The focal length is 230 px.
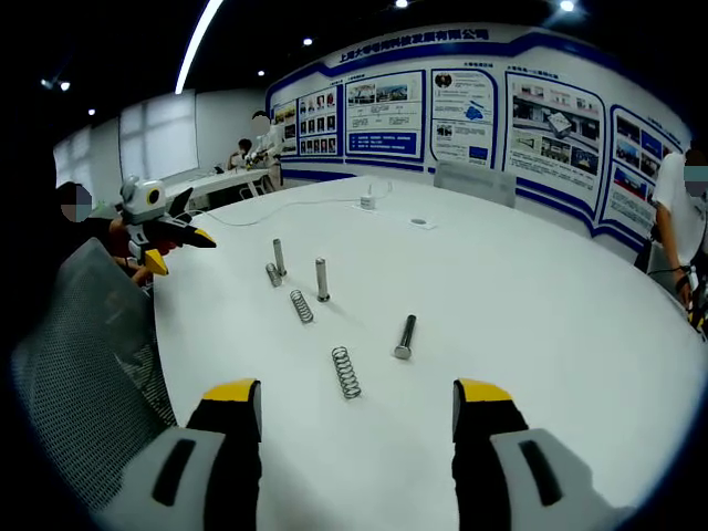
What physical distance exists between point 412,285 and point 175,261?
49.2 cm

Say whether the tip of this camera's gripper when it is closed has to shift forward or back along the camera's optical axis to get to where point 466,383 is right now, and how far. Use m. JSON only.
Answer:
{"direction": "back", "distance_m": 0.039}

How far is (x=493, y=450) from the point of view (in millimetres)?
44

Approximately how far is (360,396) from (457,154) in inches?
90.93

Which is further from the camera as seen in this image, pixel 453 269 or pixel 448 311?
pixel 453 269

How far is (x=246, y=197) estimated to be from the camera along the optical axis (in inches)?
87.80

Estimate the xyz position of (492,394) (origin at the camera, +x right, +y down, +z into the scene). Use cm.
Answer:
(5.5, 4.9, 7.5)

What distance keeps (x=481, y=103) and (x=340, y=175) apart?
2149mm

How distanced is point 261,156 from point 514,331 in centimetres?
284.5

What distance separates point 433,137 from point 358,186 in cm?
156.1

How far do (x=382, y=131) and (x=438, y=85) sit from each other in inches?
34.81

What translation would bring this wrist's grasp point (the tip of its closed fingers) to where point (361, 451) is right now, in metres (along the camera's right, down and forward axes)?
(-0.002, 0.072, 0.014)

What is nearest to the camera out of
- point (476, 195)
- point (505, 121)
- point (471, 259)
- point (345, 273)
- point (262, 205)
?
point (345, 273)

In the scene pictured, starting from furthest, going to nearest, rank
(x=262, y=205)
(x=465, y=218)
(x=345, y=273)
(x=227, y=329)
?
(x=262, y=205) → (x=465, y=218) → (x=345, y=273) → (x=227, y=329)

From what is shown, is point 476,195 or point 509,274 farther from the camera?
point 476,195

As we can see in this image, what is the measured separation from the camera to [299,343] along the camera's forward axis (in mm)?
237

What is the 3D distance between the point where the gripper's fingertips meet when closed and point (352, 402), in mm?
73

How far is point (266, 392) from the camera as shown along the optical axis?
7.18 inches

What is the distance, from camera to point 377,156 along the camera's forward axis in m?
2.539

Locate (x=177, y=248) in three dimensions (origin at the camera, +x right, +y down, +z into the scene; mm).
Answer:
(-464, -66, 467)

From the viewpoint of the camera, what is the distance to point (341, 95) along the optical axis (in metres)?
2.436

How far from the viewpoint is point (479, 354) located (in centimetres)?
21.8

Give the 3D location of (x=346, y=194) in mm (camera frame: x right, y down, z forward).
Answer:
(-44, -302, 849)

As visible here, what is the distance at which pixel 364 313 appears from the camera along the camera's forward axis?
27.9 cm

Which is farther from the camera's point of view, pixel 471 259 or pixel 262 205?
pixel 262 205

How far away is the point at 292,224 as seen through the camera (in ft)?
1.843

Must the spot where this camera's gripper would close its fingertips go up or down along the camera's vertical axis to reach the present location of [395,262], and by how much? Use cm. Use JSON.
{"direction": "up", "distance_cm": 8.1}
